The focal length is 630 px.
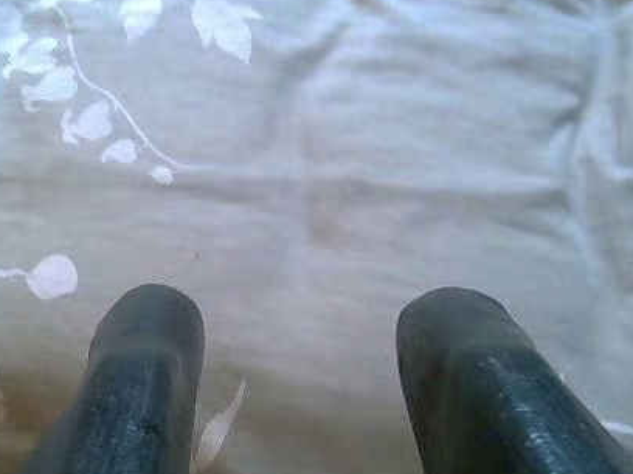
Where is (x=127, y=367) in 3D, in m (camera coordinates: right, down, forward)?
(-0.021, 0.015, 0.067)

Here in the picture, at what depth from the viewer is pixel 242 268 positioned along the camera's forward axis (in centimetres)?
26.2

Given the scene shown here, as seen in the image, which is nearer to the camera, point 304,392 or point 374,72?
point 304,392

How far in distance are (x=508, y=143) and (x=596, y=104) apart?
0.051 meters

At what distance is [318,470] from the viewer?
0.255 meters

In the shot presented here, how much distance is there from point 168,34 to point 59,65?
5.3 centimetres

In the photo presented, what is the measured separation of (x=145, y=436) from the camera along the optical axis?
0.059 metres

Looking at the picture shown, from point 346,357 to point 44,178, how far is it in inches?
5.96

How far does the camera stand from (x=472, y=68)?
31.4cm

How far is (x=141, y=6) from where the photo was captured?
30.1cm

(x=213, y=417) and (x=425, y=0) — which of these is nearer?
(x=213, y=417)

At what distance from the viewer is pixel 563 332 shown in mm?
273

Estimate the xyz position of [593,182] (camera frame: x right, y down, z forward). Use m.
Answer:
(0.126, -0.024, 0.301)

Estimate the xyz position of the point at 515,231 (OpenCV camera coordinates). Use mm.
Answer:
(87, -2, 286)

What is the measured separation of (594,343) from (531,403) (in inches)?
9.01

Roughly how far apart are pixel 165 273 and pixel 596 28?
0.807ft

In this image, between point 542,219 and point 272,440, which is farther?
point 542,219

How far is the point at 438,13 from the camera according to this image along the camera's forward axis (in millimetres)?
324

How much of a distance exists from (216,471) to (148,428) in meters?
0.210

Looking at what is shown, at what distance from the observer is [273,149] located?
284 mm

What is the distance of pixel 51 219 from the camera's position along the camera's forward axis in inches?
10.11
